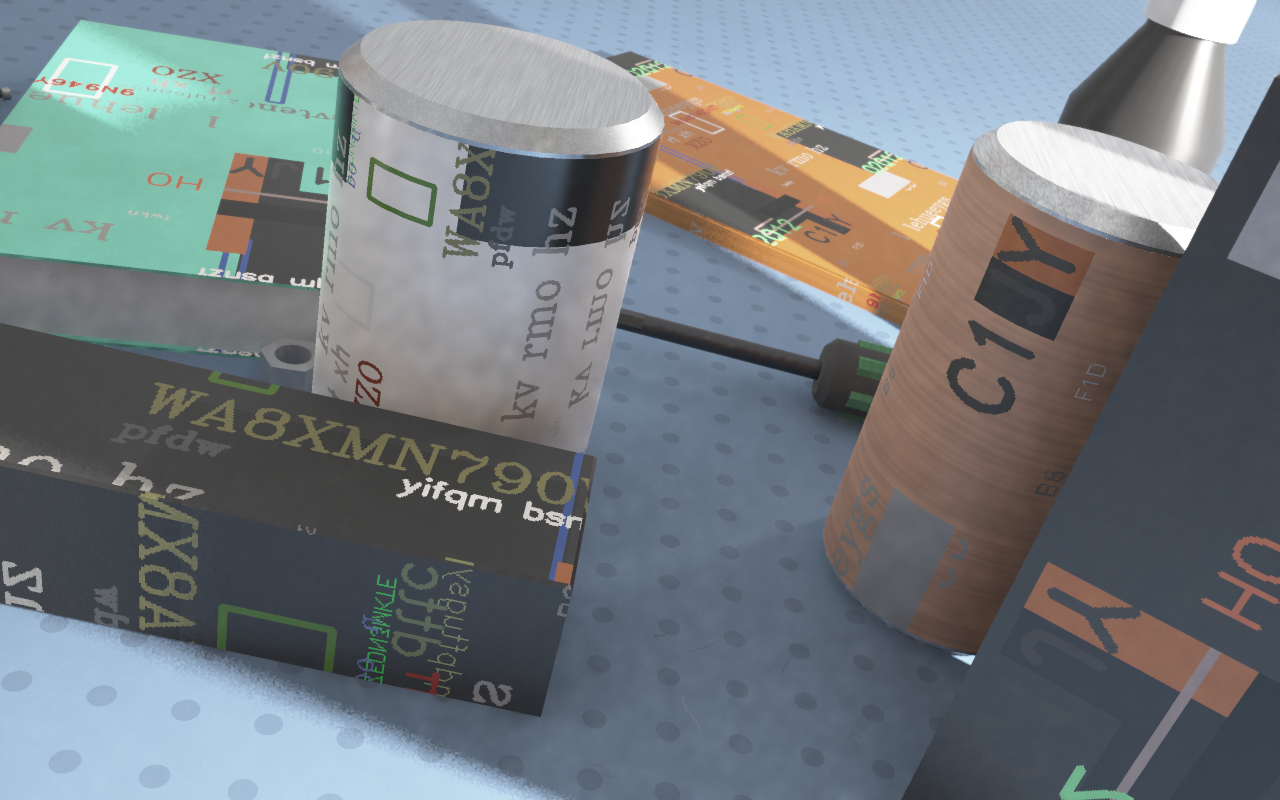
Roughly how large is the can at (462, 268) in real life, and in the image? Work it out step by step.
Actual span ≈ 9.7 cm
Opposite edges: (429, 418), (516, 30)
Apparent span = √((516 - 429)² + (418 - 30)²) = 398 px
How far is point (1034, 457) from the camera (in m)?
0.26
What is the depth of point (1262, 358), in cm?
17.7
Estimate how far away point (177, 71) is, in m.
0.44
